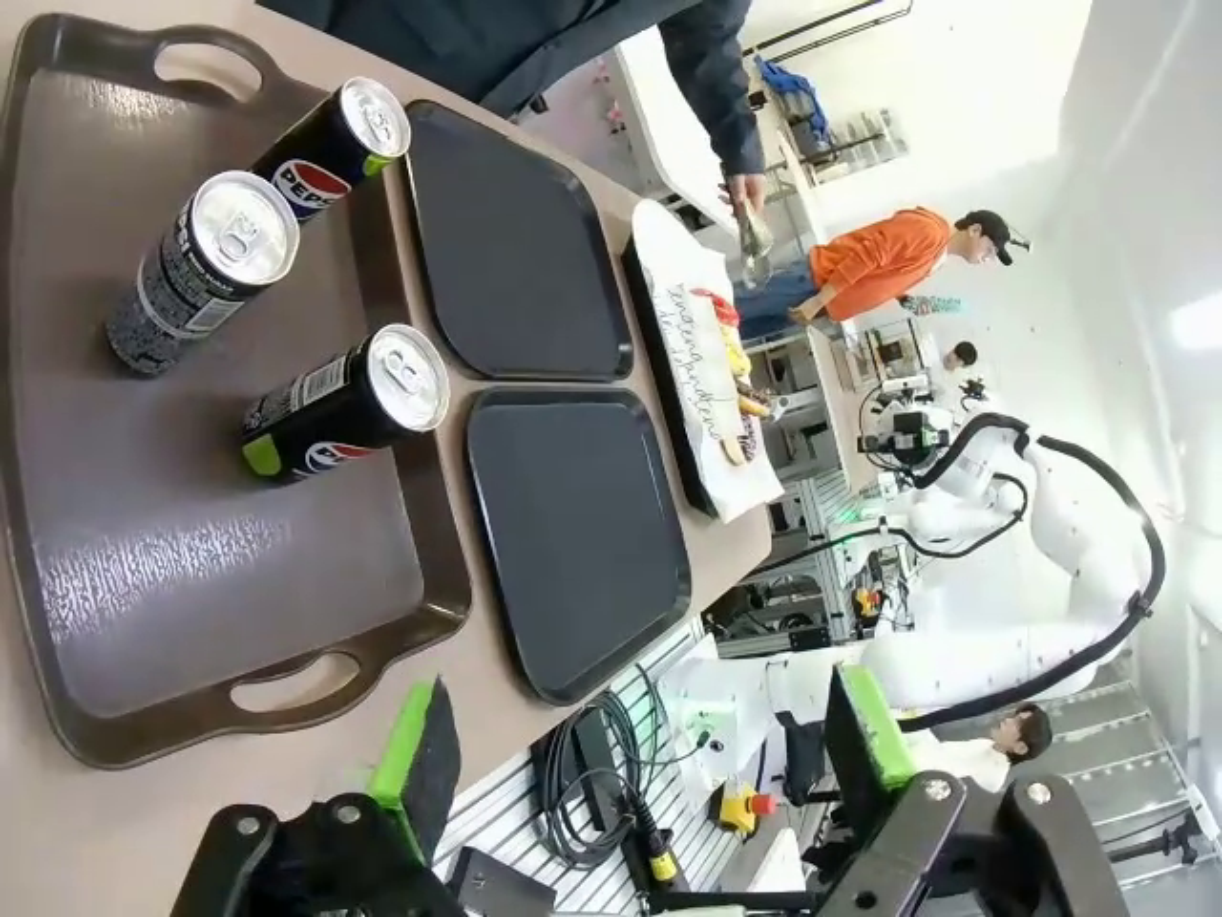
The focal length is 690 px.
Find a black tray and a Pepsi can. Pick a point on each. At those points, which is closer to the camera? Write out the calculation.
Black tray: pixel (583, 533), depth ≈ 62.6 cm
Pepsi can: pixel (358, 132), depth ≈ 30.3 cm
Compare the depths: 30.3 < 62.6
Answer: Pepsi can
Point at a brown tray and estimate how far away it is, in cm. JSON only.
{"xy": [180, 581], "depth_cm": 29.4}
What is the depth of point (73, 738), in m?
0.217
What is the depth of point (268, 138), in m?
0.392
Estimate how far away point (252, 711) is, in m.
0.297
